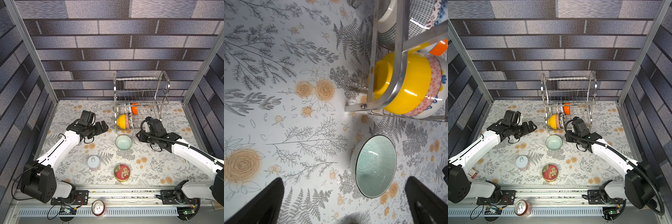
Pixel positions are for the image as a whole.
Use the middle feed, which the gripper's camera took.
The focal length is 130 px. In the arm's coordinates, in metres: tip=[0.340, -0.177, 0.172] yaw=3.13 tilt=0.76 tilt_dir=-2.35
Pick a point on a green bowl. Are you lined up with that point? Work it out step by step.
Green bowl: pixel (376, 166)
Going straight down, the gripper lands at: (295, 145)
Gap right in the image ≈ 0.187 m
Gap up in the image ≈ -0.068 m
Image right, in the arm's axes = (cos(yaw), sin(yaw)) = (cos(3.13), sin(3.13)) = (-1.000, 0.012)
Image up, in the arm's axes = (-sin(yaw), cos(yaw)) = (-0.012, -1.000)
Move = gap right · image right + gap up · image up = 0.187 · (-1.000, 0.012) + (-0.068) · (-0.012, -1.000) = (-0.186, 0.070) m
Target = tip + move = (0.340, -0.177) + (-0.186, 0.070) = (0.154, -0.107) m
Distance to move = √((-0.186)² + 0.070²) = 0.199 m
Lined up (within 0.02 m)? 0.199 ≥ 0.02, so no
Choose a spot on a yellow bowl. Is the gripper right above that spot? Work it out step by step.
Yellow bowl: pixel (409, 81)
Going straight down, the gripper lands at: (295, 145)
Gap right in the image ≈ 0.132 m
Gap up in the image ≈ 0.096 m
Image right, in the arm's axes = (cos(yaw), sin(yaw)) = (cos(3.13), sin(3.13)) = (-1.000, 0.012)
Image up, in the arm's axes = (-sin(yaw), cos(yaw)) = (-0.012, -1.000)
Move = gap right · image right + gap up · image up = 0.132 · (-1.000, 0.012) + 0.096 · (-0.012, -1.000) = (-0.133, -0.094) m
Target = tip + move = (0.340, -0.177) + (-0.133, -0.094) = (0.207, -0.271) m
Distance to move = √((-0.133)² + (-0.094)²) = 0.163 m
Lined up (within 0.02 m)? 0.163 ≥ 0.02, so no
